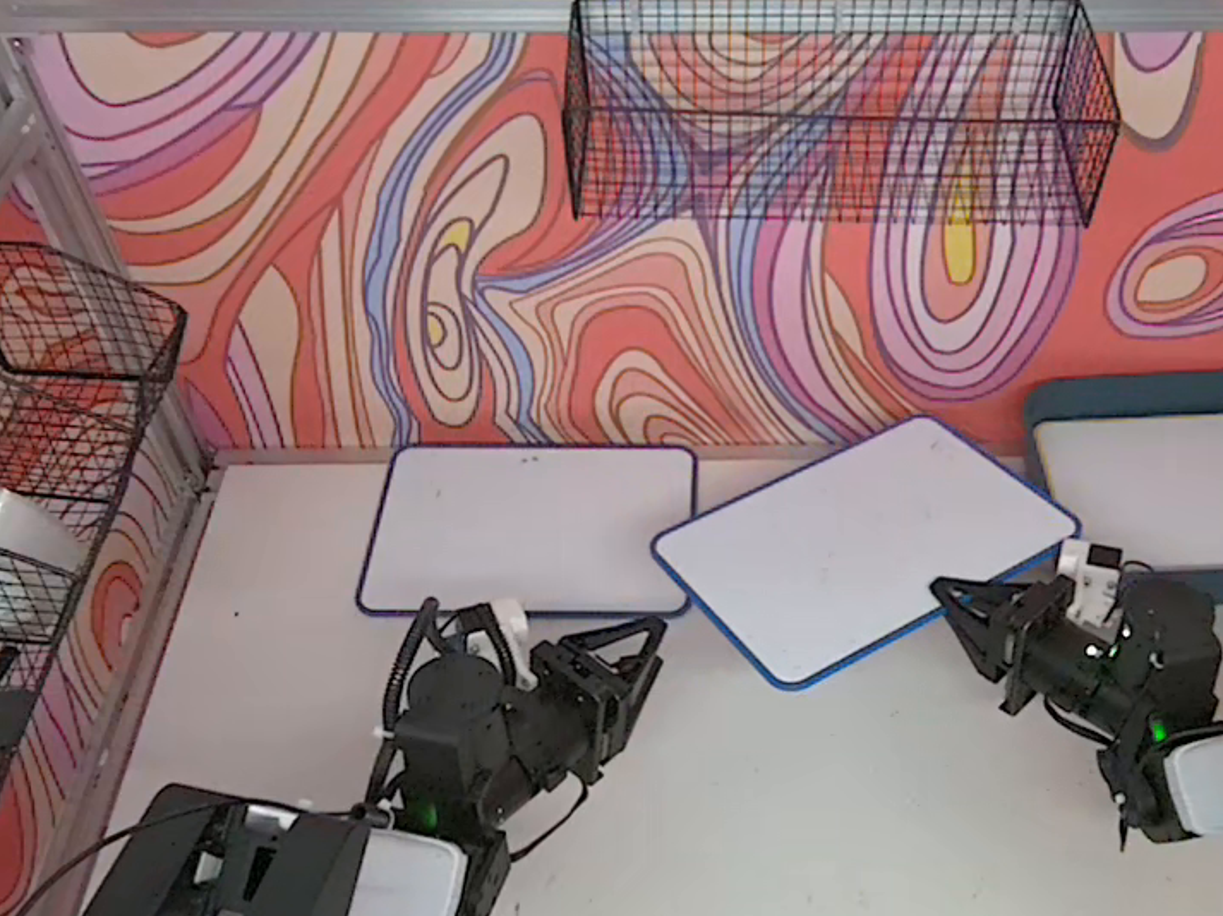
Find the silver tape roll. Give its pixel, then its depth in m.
(0, 558), 0.708 m
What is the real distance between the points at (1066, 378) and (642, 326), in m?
0.410
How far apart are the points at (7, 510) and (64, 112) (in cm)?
41.2
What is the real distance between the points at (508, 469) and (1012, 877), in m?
0.609
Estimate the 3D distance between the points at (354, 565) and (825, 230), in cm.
51.6
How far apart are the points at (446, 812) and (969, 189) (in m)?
0.658
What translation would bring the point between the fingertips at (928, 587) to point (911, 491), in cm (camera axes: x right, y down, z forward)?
0.1, -8.1, 10.0
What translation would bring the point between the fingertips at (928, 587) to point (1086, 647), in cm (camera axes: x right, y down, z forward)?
9.8, 4.1, -8.6
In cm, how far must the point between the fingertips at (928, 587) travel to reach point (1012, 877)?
22.9
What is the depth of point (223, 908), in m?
0.551
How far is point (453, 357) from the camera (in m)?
1.177
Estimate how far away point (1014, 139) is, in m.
1.032
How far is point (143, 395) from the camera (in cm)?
81.4
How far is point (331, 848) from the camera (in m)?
0.526
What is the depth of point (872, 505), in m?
1.063
